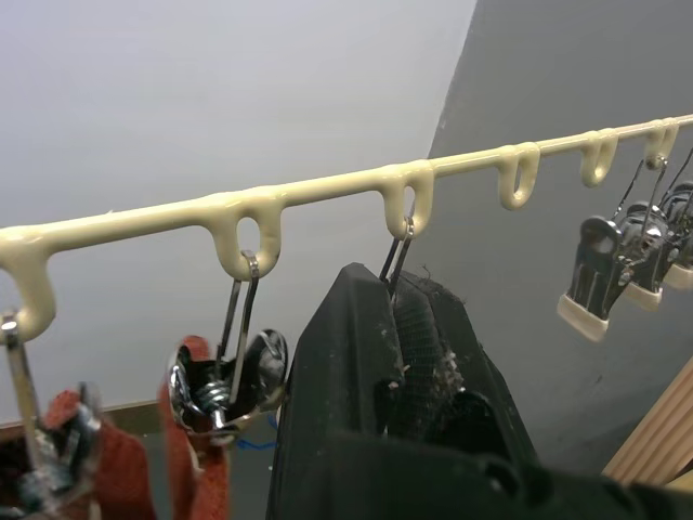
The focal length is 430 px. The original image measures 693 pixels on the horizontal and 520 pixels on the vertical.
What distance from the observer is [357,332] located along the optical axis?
0.069m

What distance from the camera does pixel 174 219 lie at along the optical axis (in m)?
0.084

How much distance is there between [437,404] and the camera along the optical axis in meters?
0.064

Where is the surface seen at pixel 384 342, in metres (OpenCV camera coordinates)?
(0.006, 0.013, 0.068)

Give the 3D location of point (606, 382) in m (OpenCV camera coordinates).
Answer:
(0.394, 0.185, 0.633)

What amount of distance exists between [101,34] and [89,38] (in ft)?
0.049

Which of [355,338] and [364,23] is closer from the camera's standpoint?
[355,338]

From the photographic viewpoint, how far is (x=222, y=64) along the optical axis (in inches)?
23.98

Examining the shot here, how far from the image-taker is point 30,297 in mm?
81

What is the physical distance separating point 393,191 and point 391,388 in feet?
0.155

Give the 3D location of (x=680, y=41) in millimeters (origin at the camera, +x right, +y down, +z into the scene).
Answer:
(401, -262, 501)

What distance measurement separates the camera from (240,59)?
0.615 metres

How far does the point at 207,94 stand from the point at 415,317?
0.647 m

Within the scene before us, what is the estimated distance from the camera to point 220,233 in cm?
8.6

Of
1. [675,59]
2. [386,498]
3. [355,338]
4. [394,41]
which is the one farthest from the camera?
[394,41]

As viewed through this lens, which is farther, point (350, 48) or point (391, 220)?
point (350, 48)

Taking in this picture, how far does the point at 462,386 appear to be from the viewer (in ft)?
0.211

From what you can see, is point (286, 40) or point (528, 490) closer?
point (528, 490)

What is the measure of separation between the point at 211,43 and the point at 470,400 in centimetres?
64.3

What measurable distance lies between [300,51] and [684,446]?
0.657 metres

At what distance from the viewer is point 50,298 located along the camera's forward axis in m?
0.084

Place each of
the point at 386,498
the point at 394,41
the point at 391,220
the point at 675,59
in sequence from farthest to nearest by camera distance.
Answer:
the point at 394,41 → the point at 675,59 → the point at 391,220 → the point at 386,498
